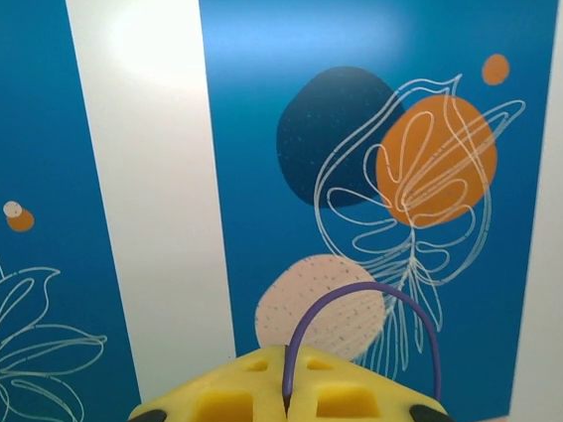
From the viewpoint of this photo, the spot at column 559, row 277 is 556mm away.
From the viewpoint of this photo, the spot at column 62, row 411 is 463mm away.
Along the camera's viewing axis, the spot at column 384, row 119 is 454mm out.
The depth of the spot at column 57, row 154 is 399mm.
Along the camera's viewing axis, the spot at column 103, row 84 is 393mm out.
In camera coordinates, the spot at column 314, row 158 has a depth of 449mm.
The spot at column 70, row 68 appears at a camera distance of 384mm.
